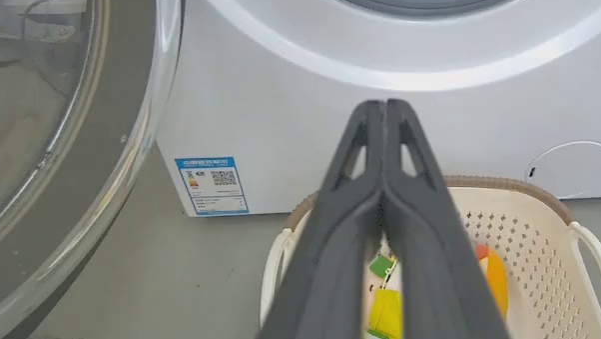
Input: Distance of the spot at [538, 176] from the lens? (in cm) Tell me briefly.
Output: Looks like 58.5 centimeters.
Input: Estimate depth: the spot at [359, 7]. (in cm) Answer in a sentence.
Output: Its depth is about 45.3 centimeters.
Input: How far does the camera sit from the spot at [423, 5]? (in cm) Tell me briefly.
Output: About 44.3 centimeters from the camera.
Input: Tell me how far into the scene the spot at [596, 315] sits, measured from the camera. (in cm) Answer in a sentence.
Output: That's 41.0 centimeters.
Input: quick check: the spot at [185, 130] or the spot at [324, 26] closer to cam? Answer in a sentence.
Output: The spot at [324, 26] is the nearer one.
Input: What's the range from the camera to the spot at [296, 29]? (in cm) Tell me briefly.
Output: About 47.6 centimeters.
